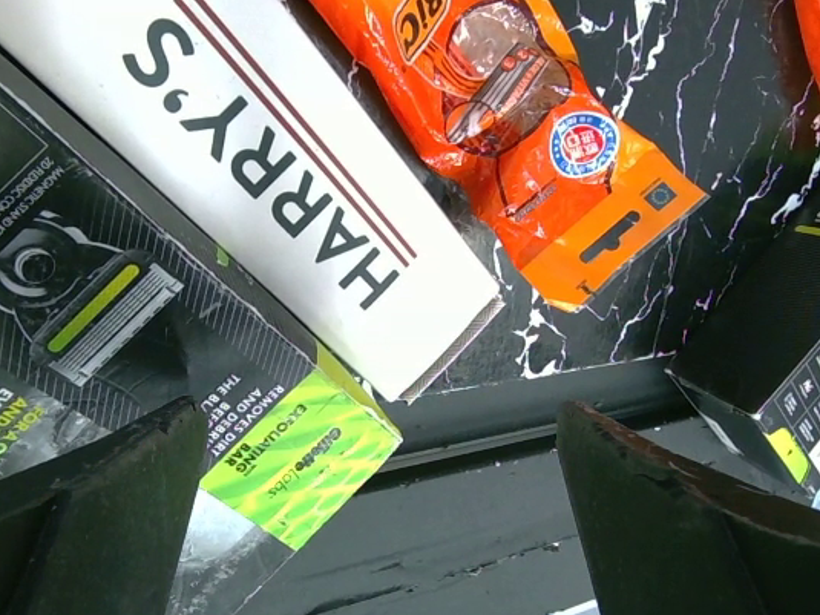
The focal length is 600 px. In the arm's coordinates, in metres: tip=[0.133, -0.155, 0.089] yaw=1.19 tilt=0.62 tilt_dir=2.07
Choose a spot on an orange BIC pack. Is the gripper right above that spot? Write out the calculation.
Orange BIC pack: pixel (463, 43)
Going straight down, the gripper lands at: (335, 356)
Offset right in the image ≈ 0.057 m
Offset up in the image ≈ 0.089 m
Image right, in the arm's axes = (cos(yaw), sin(yaw)) = (cos(1.19), sin(1.19)) = (0.372, 0.928)
Image up, in the arm's axes = (-sin(yaw), cos(yaw)) = (-0.928, 0.372)
Move = offset right × image right + offset up × image up = 0.057 × (0.372, 0.928) + 0.089 × (-0.928, 0.372) = (-0.061, 0.086) m
New position = tip + move = (0.133, -0.155) + (-0.061, 0.086) = (0.072, -0.069) m
Distance to move = √((-0.061)² + 0.086²) = 0.105 m
Lined up (within 0.02 m)? 0.105 ≥ 0.02, so no
